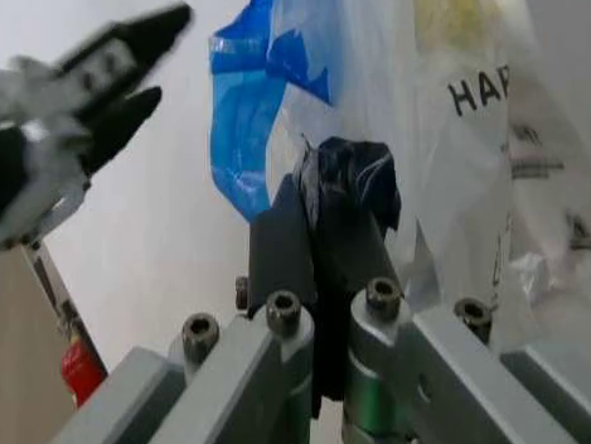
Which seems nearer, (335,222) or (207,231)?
(335,222)

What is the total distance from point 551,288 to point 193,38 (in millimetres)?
417

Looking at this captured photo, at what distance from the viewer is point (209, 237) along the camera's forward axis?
56.8 cm

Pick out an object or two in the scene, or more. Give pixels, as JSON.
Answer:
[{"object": "bag", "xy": [276, 77]}]

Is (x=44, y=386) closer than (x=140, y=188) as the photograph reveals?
No

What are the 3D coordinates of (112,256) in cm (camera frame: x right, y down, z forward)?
(-32.7, 4.7, 70.8)

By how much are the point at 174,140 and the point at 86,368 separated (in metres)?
0.514

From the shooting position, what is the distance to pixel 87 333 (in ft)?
2.795

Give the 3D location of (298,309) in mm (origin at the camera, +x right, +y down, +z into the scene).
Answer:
(0, 14, 91)

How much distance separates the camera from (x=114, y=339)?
31.02 inches

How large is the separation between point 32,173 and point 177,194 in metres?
0.421

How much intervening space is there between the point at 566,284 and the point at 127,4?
21.26 inches

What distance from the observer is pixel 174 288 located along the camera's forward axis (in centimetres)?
64.4

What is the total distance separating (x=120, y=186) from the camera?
640 mm

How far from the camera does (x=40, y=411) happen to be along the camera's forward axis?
177.2 centimetres

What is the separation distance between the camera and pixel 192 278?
2.012 ft

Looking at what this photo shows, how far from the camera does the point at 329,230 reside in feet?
0.389

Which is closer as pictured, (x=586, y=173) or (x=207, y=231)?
(x=586, y=173)
